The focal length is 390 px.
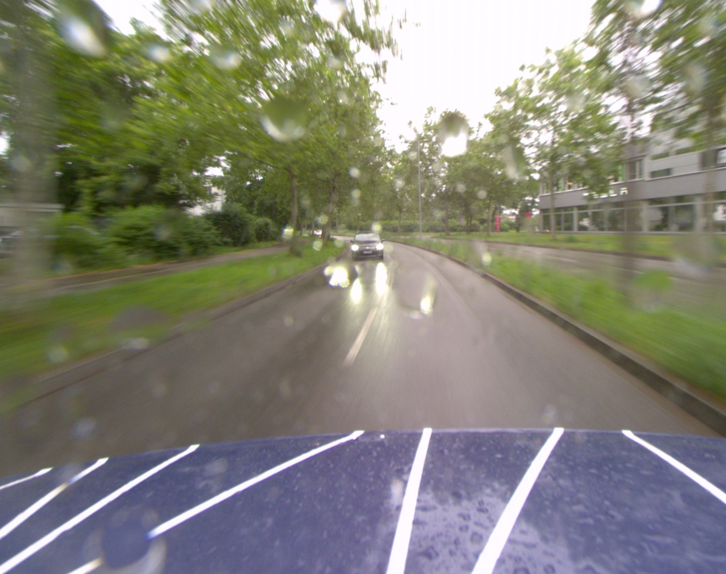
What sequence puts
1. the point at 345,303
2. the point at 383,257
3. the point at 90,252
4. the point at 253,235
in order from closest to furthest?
the point at 345,303 → the point at 90,252 → the point at 383,257 → the point at 253,235

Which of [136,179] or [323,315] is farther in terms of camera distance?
[136,179]

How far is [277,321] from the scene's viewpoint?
27.2ft

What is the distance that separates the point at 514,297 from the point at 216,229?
2616 centimetres

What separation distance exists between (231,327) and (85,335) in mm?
2121

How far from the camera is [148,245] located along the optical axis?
66.8 ft

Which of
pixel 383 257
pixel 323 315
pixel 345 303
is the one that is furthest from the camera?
pixel 383 257

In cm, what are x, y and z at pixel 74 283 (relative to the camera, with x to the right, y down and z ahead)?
(-914, -28, 1457)

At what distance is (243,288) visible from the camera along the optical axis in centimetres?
1149

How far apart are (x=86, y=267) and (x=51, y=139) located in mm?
11234

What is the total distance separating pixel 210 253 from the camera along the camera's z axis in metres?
27.3

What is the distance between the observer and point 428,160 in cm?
5195

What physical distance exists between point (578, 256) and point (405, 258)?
942 cm

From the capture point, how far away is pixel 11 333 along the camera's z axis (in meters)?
6.67

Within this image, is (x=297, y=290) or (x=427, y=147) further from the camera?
(x=427, y=147)

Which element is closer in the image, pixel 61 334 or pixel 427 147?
pixel 61 334

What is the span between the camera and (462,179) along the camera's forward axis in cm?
4087

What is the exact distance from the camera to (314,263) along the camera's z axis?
17948 millimetres

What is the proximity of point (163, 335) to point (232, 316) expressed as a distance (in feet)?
6.71

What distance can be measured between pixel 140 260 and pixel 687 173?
35.6 metres

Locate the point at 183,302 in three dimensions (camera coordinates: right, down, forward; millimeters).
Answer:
(-3802, 264, 9488)

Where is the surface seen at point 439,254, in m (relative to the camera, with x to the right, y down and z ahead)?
(4.90, -2.00, 23.67)

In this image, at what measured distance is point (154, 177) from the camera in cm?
2704
